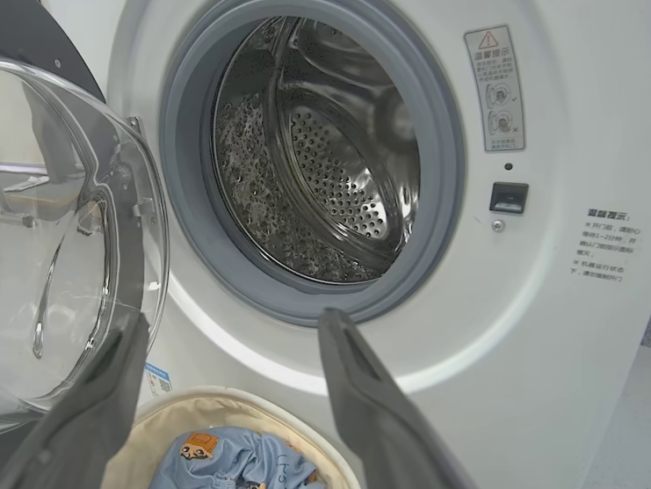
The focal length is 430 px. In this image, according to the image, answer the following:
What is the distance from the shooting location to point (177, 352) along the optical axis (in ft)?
2.07

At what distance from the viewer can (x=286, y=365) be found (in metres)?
0.54

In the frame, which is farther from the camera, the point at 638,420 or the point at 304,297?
the point at 638,420

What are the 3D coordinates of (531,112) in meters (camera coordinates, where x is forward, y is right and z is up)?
(0.325, 0.134, 0.088)

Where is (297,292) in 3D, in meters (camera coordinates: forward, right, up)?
(0.532, -0.035, -0.059)

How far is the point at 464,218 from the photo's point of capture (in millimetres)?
376

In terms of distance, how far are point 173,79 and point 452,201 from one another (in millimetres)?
309

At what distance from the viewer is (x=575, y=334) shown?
0.35 metres

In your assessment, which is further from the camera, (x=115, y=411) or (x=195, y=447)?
(x=195, y=447)

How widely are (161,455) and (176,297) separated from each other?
207 millimetres

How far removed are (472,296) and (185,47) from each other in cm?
36.0

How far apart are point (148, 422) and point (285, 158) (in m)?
0.51

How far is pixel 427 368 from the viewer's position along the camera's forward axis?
44.0cm

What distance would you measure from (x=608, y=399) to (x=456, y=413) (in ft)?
0.38

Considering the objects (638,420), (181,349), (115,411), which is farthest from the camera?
(638,420)

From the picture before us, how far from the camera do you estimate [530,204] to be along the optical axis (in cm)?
34.7

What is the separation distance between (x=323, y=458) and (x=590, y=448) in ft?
0.79

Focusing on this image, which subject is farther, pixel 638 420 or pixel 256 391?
pixel 638 420

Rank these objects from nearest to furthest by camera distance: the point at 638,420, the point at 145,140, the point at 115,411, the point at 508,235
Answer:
the point at 115,411 → the point at 508,235 → the point at 145,140 → the point at 638,420

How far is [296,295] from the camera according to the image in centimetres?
52.7

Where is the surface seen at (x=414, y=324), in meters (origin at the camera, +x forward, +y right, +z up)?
(0.433, 0.081, -0.076)

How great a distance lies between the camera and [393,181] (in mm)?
768

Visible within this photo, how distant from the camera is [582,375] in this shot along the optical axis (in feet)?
1.18
